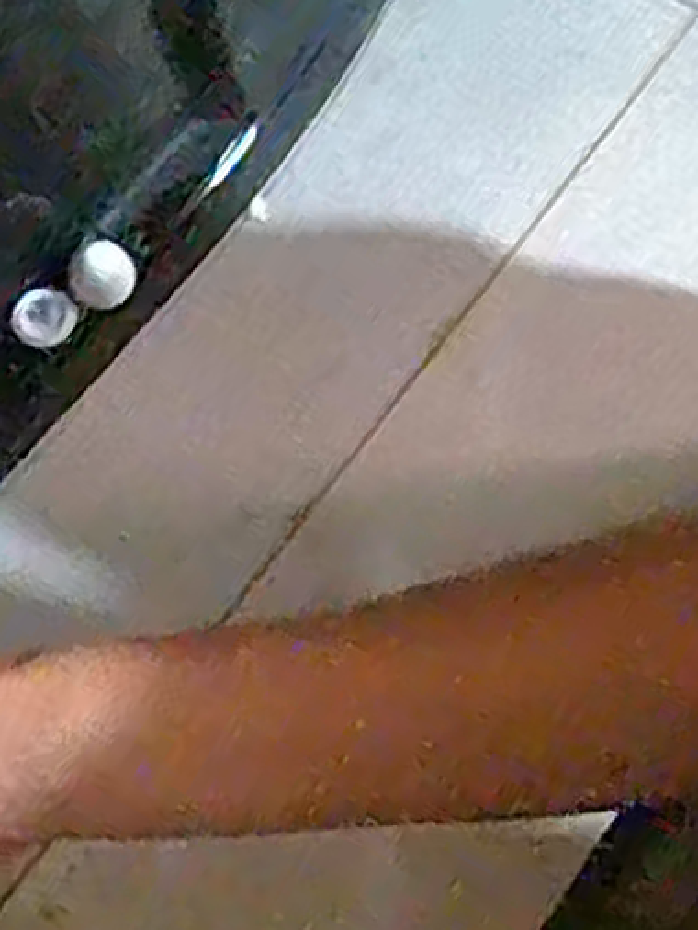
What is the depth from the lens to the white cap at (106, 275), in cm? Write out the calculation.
Edges: (102, 238), (102, 313)
Real size across the view ≈ 3.1 cm
Size in pixels = 313 - 238 = 75 px
Focal length ≈ 1320 px
Depth = focal length · real size / size in pixels = 1320 · 3.1 / 75 = 54.6 cm
